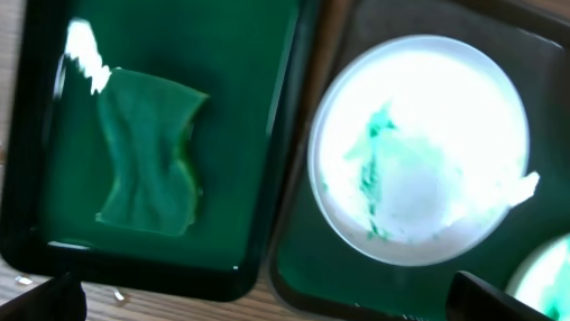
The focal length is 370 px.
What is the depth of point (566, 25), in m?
0.299
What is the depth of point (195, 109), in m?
0.265
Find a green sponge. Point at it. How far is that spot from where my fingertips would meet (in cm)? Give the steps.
Where the fingertips would meet: pixel (263, 292), depth ≈ 9.5 cm
Green sponge: pixel (149, 106), depth ≈ 25.4 cm
Ahead = object depth − fingertip depth = 25.4 − 9.5 = 15.9 cm
Right of the fingertips ≈ -8.1 cm
Down from the fingertips ≈ -7.4 cm
Distance = √(ahead² + right² + down²) = √(15.9² + (-8.1)² + (-7.4)²) = 19.3 cm
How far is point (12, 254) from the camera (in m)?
0.256
